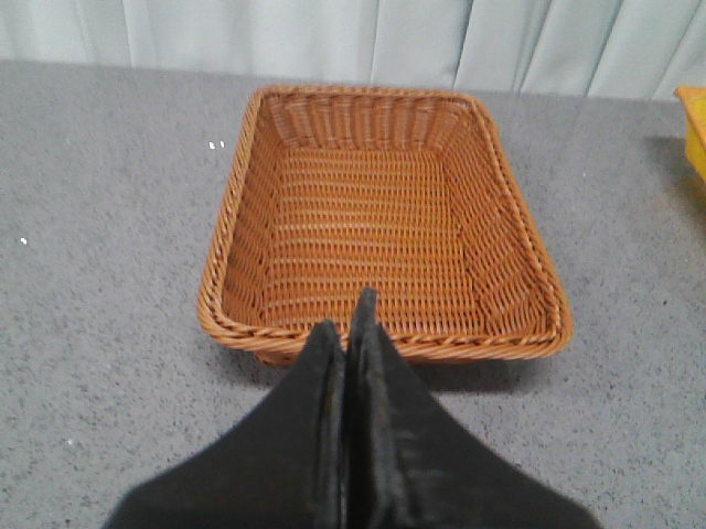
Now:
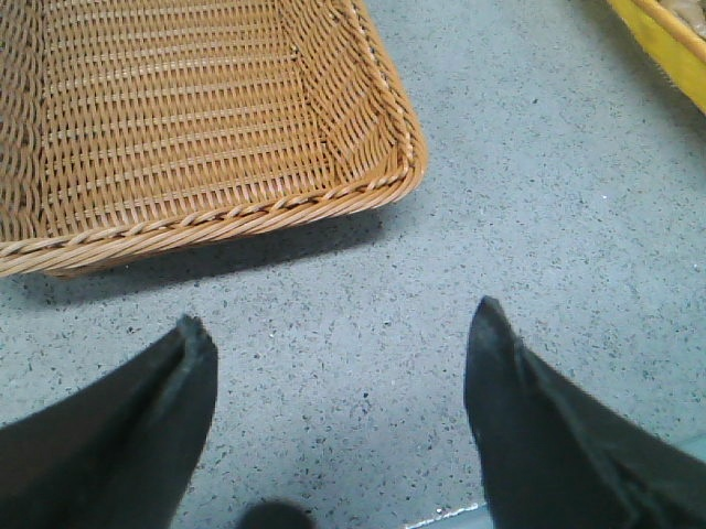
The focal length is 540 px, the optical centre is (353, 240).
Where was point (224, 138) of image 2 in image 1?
[399, 284]
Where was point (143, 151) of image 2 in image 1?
[339, 283]
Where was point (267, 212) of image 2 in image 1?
[440, 343]
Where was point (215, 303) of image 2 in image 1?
hidden
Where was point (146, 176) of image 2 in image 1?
[339, 302]
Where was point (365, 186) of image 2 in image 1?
[519, 340]
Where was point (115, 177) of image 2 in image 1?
[317, 298]
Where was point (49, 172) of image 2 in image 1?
[270, 285]
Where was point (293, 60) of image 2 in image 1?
[458, 235]
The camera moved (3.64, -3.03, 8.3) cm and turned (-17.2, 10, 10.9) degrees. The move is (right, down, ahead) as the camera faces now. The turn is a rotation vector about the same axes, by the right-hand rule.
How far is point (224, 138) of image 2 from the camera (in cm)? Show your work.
In image 1: (399, 284)
Lens distortion: small
Corrected for the turn = (399, 284) rotated by (17.2, -10, -10.9) degrees = (296, 120)
Shift in x = 296 - 224 = 72 px
Pixels from centre = 296 - 353 = -57 px
Depth = (focal length · move right - pixels from centre · move ahead) / shift = (540 · 3.64 - (-57) · 8.3) / 72 = (1965.6 - (-473.1)) / 72 = 2438.7 / 72 = 33.9 cm
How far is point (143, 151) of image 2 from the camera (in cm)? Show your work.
In image 1: (339, 283)
Lens distortion: small
Corrected for the turn = (339, 283) rotated by (17.2, -10, -10.9) degrees = (235, 130)
Shift in x = 235 - 143 = 92 px
Pixels from centre = 235 - 353 = -118 px
Depth = (focal length · move right - pixels from centre · move ahead) / shift = (540 · 3.64 - (-118) · 8.3) / 92 = (1965.6 - (-979.4)) / 92 = 2945 / 92 = 32.0 cm
